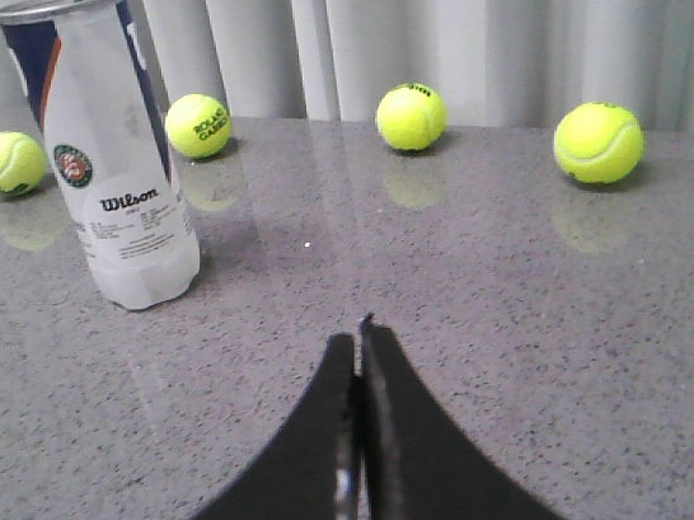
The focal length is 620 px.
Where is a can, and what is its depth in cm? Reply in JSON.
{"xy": [70, 38], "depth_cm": 33.8}
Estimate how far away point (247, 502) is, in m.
0.065
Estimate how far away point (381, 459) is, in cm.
7.8
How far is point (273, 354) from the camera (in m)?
0.385
